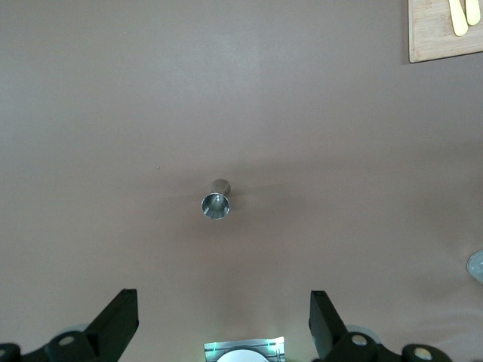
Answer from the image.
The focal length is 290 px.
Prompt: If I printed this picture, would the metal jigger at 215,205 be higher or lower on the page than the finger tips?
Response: higher

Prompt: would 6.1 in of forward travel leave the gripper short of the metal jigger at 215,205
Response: yep

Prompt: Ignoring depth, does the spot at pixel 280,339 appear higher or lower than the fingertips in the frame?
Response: lower

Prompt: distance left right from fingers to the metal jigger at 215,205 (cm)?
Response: left: 4.3

